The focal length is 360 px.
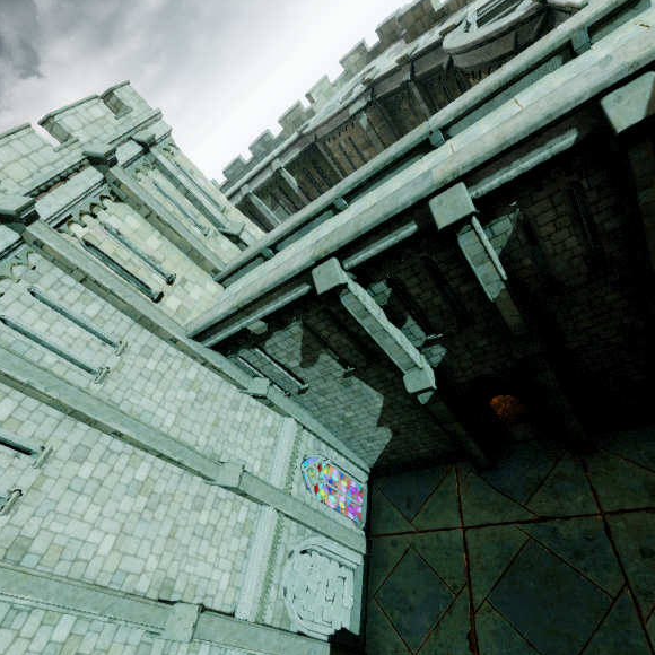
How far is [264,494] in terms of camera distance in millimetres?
11214

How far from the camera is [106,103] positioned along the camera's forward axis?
45.2 feet

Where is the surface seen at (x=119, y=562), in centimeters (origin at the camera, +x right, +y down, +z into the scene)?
(-468, 531, 826)

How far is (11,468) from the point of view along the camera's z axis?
300 inches

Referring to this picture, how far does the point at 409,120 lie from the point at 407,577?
23.6 metres

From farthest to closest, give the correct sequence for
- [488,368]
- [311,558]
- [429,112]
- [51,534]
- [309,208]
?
[429,112], [311,558], [309,208], [488,368], [51,534]

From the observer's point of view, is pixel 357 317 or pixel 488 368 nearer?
pixel 357 317

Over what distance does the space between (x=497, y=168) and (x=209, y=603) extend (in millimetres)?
12098

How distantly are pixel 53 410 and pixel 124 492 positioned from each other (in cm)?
256

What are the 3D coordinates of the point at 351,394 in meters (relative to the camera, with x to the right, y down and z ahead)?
(0.91, 2.42, 13.00)

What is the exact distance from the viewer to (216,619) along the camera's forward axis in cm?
875

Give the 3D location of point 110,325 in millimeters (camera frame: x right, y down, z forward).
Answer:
(-6063, -54, 10336)

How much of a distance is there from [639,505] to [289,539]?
10.4 meters

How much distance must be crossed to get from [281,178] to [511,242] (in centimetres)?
2491

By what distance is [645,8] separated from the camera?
7333 mm

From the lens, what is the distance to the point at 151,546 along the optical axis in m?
8.85

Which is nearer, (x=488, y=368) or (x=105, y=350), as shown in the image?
(x=105, y=350)

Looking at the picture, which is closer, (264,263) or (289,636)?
(289,636)

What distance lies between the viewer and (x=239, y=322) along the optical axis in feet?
35.8

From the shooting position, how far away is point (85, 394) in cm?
869

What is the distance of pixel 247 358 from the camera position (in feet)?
40.8

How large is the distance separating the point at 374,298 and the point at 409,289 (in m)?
0.98

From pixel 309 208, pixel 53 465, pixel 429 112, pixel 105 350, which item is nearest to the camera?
pixel 53 465
